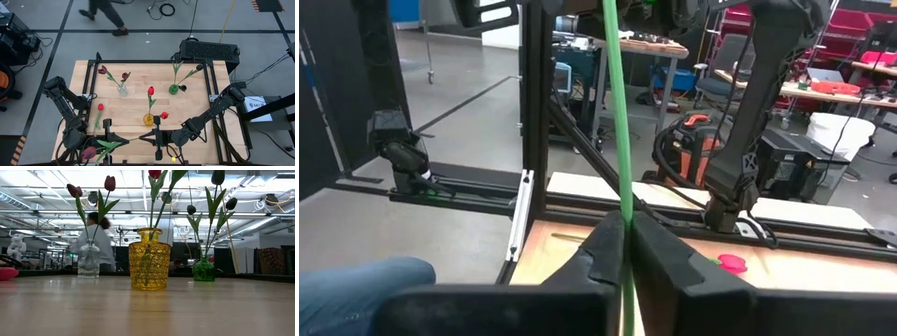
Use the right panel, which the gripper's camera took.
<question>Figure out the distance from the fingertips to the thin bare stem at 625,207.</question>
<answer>0.7 cm</answer>
